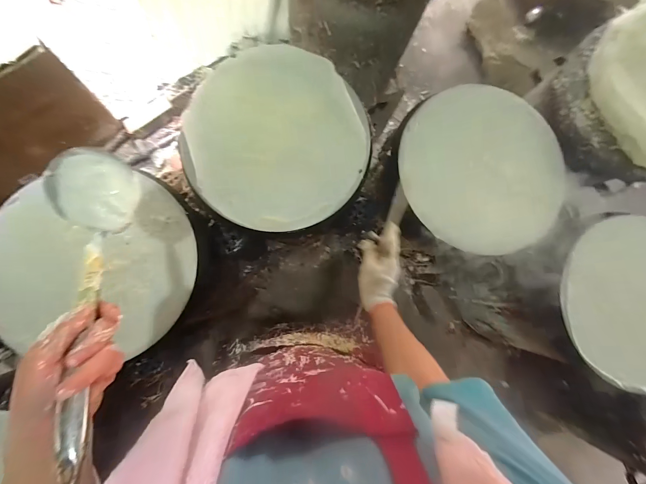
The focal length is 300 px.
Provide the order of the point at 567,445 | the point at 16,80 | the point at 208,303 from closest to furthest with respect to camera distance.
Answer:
1. the point at 208,303
2. the point at 16,80
3. the point at 567,445

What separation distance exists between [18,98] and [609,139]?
6.441 feet

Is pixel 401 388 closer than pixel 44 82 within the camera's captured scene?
Yes

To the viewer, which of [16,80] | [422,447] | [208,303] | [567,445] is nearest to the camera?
[422,447]

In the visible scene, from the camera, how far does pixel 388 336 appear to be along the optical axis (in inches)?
19.82

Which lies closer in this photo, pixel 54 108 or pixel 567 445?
pixel 54 108

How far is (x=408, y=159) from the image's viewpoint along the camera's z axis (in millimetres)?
631

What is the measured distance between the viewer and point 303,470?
0.218 metres

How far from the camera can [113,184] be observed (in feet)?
1.168

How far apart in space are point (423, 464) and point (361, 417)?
60mm

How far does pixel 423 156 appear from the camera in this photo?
625mm

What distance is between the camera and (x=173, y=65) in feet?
5.121

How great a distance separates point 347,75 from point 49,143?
1.353 m

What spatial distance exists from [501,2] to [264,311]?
76.19 inches

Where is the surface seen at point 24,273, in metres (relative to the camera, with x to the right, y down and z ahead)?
(-0.604, 0.063, 0.601)

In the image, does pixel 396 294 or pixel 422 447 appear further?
pixel 396 294

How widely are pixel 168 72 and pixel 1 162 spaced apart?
83.5cm

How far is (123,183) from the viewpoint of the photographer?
36.1cm

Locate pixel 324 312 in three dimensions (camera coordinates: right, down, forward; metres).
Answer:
(0.007, 0.336, 1.406)

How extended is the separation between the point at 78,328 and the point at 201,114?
46.6 cm

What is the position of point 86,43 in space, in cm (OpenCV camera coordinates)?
(-103.5, -86.7, 129.7)

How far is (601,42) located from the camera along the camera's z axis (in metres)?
0.672

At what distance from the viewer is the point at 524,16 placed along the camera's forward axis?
1448mm
